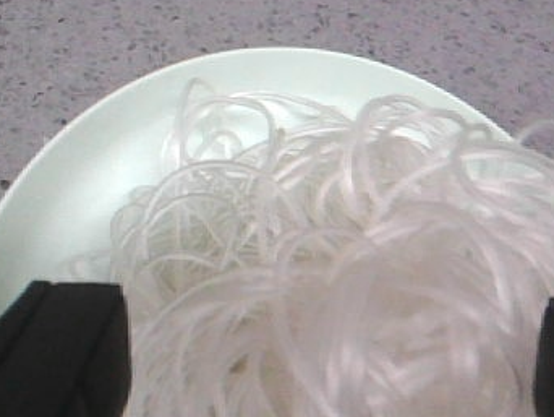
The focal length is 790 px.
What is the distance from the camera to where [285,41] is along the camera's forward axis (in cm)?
26.8

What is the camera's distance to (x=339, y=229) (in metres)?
0.157

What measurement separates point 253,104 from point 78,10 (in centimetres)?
6.4

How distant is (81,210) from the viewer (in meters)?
0.222

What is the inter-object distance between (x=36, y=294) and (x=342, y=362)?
2.21 inches

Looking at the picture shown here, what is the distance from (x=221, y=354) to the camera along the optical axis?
0.154 metres

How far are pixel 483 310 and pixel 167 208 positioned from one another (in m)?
0.081

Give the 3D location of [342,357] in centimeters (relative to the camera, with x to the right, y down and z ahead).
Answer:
(1.2, 2.6, 14.0)

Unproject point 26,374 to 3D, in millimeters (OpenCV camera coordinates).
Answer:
(-27, 18, 91)

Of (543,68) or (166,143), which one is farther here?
(543,68)

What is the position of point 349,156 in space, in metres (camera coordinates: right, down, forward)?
(0.016, -0.011, 0.172)

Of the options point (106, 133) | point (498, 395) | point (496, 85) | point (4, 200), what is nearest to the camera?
point (498, 395)

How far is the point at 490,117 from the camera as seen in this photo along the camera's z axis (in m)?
0.275

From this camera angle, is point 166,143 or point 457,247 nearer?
point 457,247

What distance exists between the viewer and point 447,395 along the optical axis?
139 mm

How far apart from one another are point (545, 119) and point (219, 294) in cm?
17.0

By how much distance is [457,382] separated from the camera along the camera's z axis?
13.9cm

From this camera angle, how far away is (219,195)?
0.188m

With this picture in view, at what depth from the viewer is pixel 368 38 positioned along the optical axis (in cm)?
27.7

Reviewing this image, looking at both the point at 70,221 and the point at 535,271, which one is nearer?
the point at 535,271

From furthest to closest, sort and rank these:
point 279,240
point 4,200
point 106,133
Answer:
point 106,133 → point 4,200 → point 279,240
